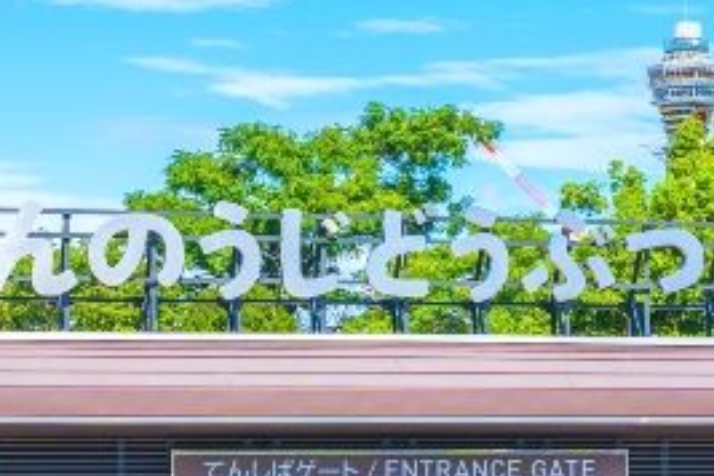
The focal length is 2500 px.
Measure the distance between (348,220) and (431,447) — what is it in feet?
9.10

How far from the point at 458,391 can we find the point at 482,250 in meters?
2.55

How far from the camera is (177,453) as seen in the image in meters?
25.5

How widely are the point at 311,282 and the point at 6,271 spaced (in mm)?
3183

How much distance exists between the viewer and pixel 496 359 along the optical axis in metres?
25.7

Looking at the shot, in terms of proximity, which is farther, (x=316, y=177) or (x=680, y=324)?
(x=316, y=177)

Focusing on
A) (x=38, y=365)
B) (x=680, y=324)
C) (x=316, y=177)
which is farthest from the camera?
(x=316, y=177)

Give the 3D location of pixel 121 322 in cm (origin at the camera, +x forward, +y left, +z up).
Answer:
(6783, 639, -229)

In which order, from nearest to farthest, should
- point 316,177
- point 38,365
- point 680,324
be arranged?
1. point 38,365
2. point 680,324
3. point 316,177

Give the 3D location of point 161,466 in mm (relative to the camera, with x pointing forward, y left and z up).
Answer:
(25519, 2000, -2341)

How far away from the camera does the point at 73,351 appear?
2495 cm

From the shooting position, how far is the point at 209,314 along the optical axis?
63.9m

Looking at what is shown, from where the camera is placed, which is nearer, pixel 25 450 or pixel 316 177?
pixel 25 450

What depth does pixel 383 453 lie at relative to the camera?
1017 inches

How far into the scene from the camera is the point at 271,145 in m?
69.7

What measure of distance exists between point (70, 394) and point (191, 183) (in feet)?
152

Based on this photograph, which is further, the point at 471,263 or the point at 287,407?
the point at 471,263

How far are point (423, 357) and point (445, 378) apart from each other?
0.38 metres

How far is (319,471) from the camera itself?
25.7 m

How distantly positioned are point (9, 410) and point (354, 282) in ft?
14.2

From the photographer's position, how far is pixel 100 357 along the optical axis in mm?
24940

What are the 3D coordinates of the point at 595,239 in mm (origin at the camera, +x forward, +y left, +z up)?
(29722, -2836, -16)

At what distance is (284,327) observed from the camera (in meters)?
61.7
